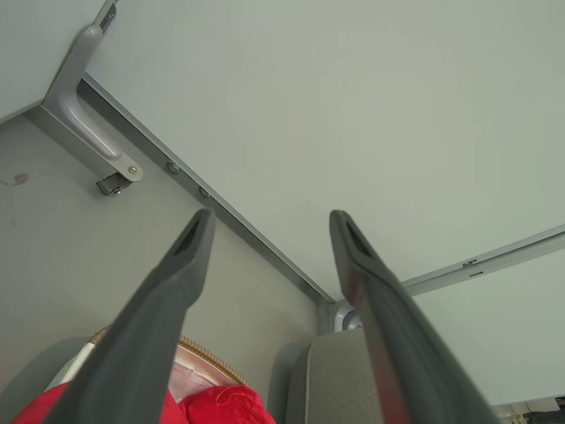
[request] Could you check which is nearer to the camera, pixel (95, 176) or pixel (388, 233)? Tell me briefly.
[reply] Pixel (95, 176).
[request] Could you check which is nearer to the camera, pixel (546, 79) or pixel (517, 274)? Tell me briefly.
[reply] Pixel (546, 79).
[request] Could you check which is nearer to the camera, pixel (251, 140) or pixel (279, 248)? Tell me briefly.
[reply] Pixel (251, 140).
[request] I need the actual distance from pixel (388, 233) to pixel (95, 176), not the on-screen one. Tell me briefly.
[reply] Estimated: 0.68 meters.
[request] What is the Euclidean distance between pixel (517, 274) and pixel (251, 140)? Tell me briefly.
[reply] That's roughly 0.78 meters.
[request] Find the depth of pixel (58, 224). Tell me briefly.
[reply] Looks like 0.46 meters.
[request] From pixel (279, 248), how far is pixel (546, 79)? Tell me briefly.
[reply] I get 0.65 meters.
